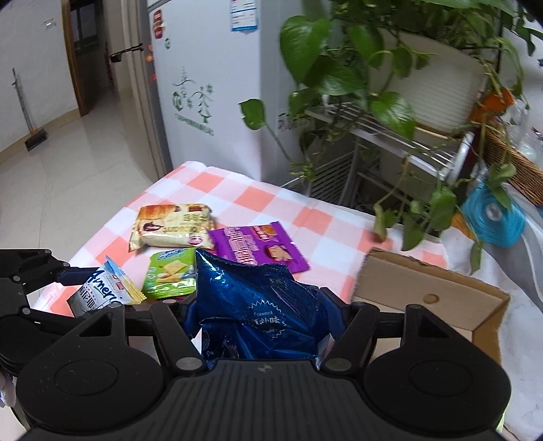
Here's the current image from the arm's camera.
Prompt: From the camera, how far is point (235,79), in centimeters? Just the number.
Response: 36.9

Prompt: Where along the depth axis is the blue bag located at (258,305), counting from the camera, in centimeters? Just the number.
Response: 10.0

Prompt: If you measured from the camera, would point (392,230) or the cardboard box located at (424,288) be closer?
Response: cardboard box located at (424,288)

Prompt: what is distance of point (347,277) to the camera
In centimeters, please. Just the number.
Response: 31.4

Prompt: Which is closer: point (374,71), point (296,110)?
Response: point (374,71)

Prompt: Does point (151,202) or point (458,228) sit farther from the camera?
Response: point (151,202)

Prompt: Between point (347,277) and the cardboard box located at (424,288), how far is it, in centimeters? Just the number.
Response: 10.8

